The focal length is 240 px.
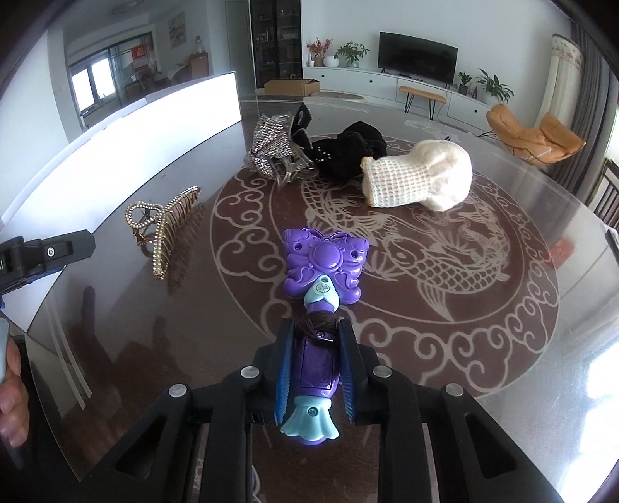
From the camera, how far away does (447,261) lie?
6.37 inches

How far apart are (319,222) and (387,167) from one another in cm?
7.1

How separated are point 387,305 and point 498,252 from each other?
129 millimetres

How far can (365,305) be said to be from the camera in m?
0.142

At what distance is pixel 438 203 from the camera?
18.3cm

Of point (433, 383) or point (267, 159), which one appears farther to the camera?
point (267, 159)

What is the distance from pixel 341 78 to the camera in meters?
2.140

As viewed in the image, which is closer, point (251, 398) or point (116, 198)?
point (251, 398)

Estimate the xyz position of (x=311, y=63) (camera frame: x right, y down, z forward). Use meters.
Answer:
(-0.027, -2.497, 2.144)

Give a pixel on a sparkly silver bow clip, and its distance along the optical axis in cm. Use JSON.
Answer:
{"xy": [271, 147], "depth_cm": 17.9}

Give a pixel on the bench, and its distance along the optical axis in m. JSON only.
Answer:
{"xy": [422, 93], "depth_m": 1.726}

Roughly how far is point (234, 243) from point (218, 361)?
0.091 metres

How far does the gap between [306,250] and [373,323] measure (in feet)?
0.192

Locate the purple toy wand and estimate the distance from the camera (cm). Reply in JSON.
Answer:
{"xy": [323, 267], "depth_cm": 13.4}

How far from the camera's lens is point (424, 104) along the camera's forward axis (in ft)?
6.321

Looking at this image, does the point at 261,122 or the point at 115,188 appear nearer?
the point at 261,122

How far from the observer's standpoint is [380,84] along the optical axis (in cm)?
200.0

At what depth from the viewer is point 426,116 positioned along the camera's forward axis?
2.013 m

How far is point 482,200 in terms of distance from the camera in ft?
0.709

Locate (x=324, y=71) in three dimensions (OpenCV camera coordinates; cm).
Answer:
(12.7, -234.7, 215.6)
